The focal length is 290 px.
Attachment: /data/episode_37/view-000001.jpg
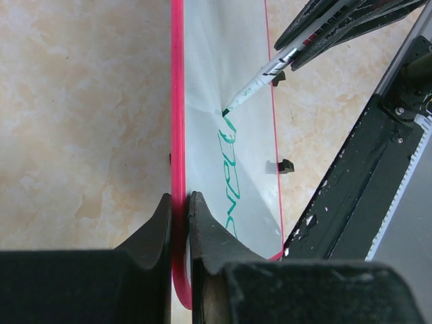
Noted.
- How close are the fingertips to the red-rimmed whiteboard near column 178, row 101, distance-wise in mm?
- 50 millimeters.
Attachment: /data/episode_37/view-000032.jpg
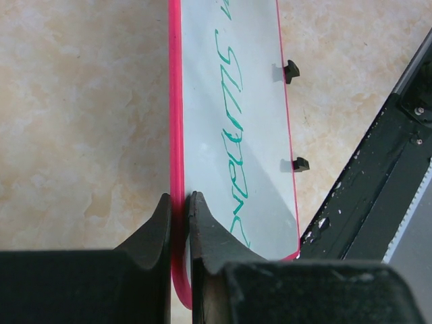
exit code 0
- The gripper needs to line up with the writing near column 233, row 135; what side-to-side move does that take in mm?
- Right 36 millimeters.
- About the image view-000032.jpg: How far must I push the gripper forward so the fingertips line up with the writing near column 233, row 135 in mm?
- 69 millimeters.
